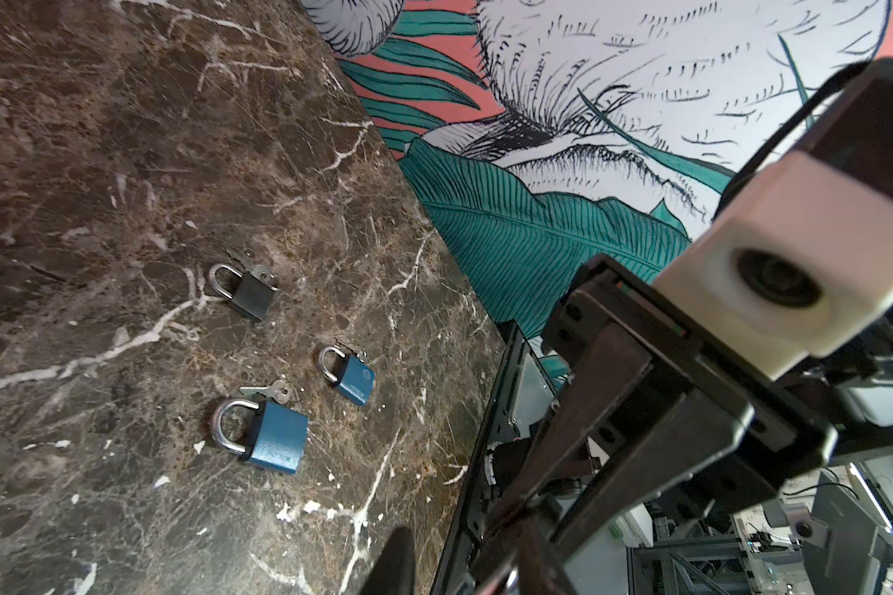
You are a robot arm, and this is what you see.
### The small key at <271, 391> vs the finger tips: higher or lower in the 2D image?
Higher

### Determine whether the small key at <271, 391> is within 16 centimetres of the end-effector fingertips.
No

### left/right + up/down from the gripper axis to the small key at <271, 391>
15.3 centimetres left; 11.4 centimetres down

